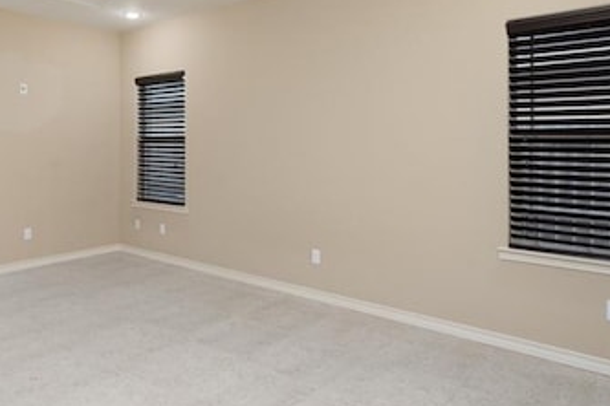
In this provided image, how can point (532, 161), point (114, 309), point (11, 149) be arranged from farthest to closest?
point (11, 149) → point (114, 309) → point (532, 161)

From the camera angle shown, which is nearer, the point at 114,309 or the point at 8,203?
the point at 114,309

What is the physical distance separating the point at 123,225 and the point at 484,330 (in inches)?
171

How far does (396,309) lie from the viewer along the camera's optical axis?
13.5 ft

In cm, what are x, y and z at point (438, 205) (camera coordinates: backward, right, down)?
(-382, 93, 0)

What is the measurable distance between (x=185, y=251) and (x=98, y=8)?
9.06 feet

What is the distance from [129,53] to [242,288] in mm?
3248

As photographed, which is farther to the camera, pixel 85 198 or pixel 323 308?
pixel 85 198

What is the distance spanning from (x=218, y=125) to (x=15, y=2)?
7.81 ft

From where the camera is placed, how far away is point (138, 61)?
5858 millimetres

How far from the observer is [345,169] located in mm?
4270

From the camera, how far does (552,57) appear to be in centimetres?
331

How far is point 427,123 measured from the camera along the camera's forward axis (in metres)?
3.80

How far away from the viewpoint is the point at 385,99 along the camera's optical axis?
3.98 m

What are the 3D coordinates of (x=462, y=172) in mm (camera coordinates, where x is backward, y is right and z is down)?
(-3683, 1063, -229)

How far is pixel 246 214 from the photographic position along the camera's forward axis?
4997mm

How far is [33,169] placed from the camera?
5329 millimetres

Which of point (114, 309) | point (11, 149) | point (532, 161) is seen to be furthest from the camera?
point (11, 149)

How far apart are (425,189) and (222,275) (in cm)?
233

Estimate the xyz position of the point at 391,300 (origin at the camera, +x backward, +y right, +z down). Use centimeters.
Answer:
(-414, 63, 73)

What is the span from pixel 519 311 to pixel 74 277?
3.92 m

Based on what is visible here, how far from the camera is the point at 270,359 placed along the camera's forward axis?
10.8ft
